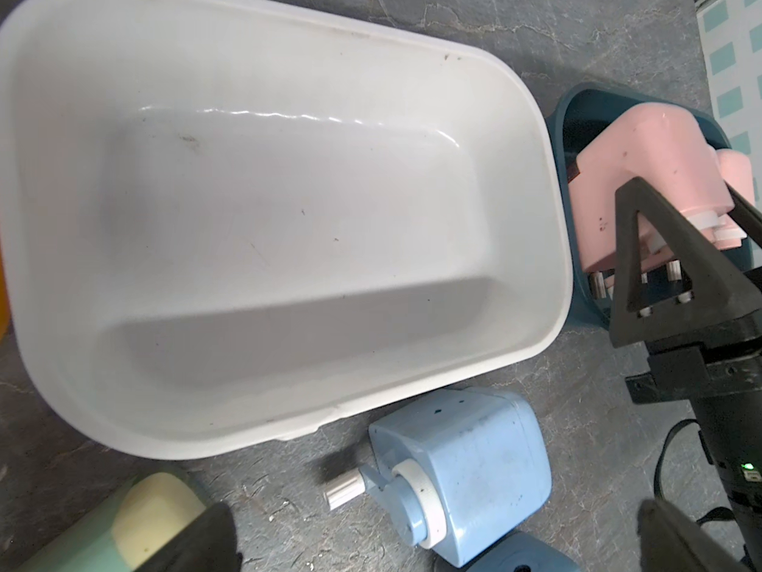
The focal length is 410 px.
If a tool sits on the left side of the green sharpener in the camera's view and pushes it sideways, will the green sharpener move away from the gripper? No
Which way should the green sharpener slide to reach the farther side edge of the photo, left or right? Right
